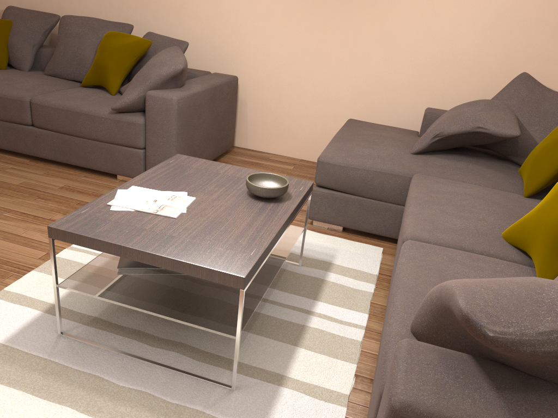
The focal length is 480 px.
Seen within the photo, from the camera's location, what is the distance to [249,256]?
1907mm

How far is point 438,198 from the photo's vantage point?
8.77ft

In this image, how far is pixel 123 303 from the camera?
2014 millimetres

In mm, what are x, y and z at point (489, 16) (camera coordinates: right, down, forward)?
(1727, -1580, 3962)

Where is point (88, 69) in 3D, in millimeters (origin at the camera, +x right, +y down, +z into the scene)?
(-1728, -1264, 4371)

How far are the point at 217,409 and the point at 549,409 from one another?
123 cm

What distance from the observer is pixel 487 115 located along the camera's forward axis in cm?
319

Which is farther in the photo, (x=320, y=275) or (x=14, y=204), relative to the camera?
(x=14, y=204)

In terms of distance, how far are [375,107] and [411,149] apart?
1.15m

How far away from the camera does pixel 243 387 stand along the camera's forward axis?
2009 mm

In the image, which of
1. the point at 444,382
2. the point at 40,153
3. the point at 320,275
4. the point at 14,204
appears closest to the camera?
the point at 444,382

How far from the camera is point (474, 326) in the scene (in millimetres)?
966

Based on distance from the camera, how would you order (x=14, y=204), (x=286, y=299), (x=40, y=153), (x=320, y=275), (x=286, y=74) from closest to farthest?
(x=286, y=299), (x=320, y=275), (x=14, y=204), (x=40, y=153), (x=286, y=74)

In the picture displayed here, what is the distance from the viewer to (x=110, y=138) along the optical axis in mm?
3729

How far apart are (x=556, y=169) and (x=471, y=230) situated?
3.02 ft

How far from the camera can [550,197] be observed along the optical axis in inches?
80.6

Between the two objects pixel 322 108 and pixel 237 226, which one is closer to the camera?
pixel 237 226

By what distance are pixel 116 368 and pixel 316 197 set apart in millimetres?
1822

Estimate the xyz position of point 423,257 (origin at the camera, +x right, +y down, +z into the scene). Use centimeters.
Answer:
(62, 21, 207)

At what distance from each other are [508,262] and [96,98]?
328 cm

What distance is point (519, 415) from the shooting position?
3.37 feet

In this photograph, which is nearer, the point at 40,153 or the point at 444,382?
the point at 444,382

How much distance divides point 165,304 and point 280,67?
3156mm
